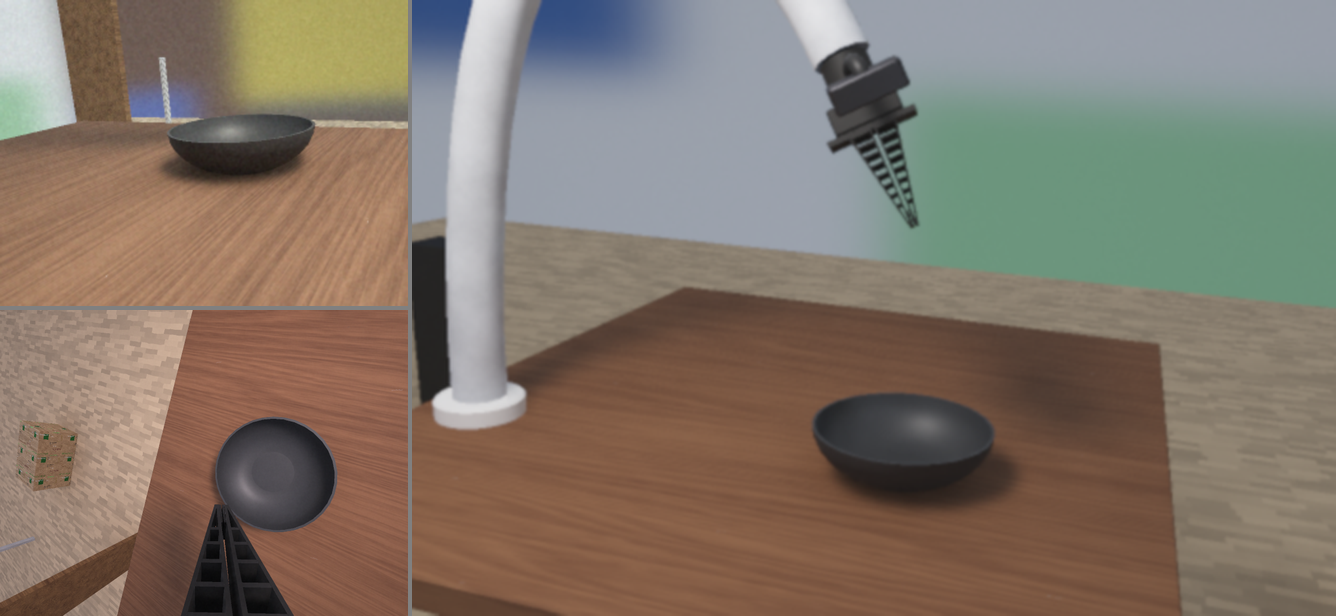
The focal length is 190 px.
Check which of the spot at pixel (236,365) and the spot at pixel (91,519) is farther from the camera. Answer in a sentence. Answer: Checking the spot at pixel (236,365) against the spot at pixel (91,519), the farther from the camera turns out to be the spot at pixel (91,519).
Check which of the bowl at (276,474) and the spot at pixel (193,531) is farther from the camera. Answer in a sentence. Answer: Checking the bowl at (276,474) against the spot at pixel (193,531), the farther from the camera turns out to be the spot at pixel (193,531).
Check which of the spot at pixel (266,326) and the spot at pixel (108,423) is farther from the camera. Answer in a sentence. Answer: Checking the spot at pixel (266,326) against the spot at pixel (108,423), the farther from the camera turns out to be the spot at pixel (108,423).
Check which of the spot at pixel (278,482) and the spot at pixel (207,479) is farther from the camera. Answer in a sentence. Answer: Checking the spot at pixel (278,482) against the spot at pixel (207,479), the farther from the camera turns out to be the spot at pixel (207,479).
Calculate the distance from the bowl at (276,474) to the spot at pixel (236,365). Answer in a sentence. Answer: A string stretched from the bowl at (276,474) to the spot at pixel (236,365) would measure 20.8 centimetres.
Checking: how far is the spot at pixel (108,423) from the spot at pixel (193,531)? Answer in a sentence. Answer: The straight-line distance between the spot at pixel (108,423) and the spot at pixel (193,531) is 157.7 centimetres.
